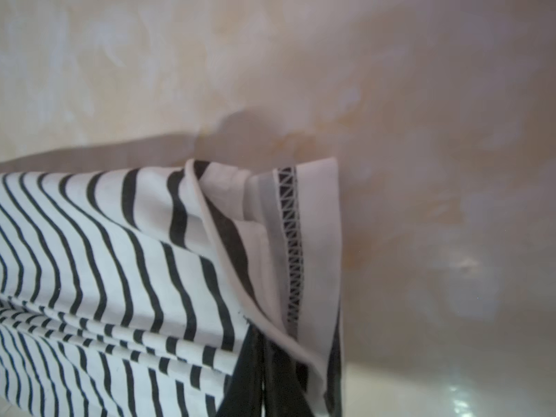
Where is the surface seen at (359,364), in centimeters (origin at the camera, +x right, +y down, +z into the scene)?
(3.1, 5.6, 9.4)

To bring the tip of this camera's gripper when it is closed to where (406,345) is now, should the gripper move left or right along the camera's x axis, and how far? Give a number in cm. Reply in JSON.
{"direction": "right", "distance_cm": 5.2}

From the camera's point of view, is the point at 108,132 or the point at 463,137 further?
the point at 108,132

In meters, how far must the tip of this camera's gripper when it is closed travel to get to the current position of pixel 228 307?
0.018

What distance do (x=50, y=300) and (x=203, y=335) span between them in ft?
0.358

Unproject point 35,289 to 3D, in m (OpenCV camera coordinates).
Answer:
(-0.156, 0.049, 0.142)

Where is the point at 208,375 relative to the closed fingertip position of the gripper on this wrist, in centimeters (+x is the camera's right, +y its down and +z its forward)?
(-2.8, 3.2, 2.2)

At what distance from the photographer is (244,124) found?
0.265 ft

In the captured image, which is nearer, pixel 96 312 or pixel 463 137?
pixel 463 137

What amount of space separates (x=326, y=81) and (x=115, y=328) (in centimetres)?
15.5

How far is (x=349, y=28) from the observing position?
2.56 inches

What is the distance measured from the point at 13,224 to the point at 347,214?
0.188 m

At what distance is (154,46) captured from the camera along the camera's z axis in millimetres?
82

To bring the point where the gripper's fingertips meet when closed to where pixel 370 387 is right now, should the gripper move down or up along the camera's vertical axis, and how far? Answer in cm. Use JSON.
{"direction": "down", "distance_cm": 1.8}

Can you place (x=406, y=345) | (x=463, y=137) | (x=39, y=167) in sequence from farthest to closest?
(x=39, y=167) → (x=406, y=345) → (x=463, y=137)

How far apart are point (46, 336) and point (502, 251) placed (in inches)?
9.52

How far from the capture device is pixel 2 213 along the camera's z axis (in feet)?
0.424

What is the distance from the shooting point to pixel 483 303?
0.248 feet

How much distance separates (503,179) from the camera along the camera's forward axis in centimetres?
6.6

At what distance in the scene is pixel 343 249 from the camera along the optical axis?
0.273 ft

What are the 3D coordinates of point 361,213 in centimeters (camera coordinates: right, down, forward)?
(2.7, 0.1, 7.8)

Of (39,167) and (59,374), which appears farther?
(59,374)

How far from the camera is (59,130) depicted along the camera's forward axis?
106 millimetres

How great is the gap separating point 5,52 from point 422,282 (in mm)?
206

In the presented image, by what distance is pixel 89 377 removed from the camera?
15.1 cm

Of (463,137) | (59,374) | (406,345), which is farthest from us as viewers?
(59,374)

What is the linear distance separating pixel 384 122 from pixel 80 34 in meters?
0.124
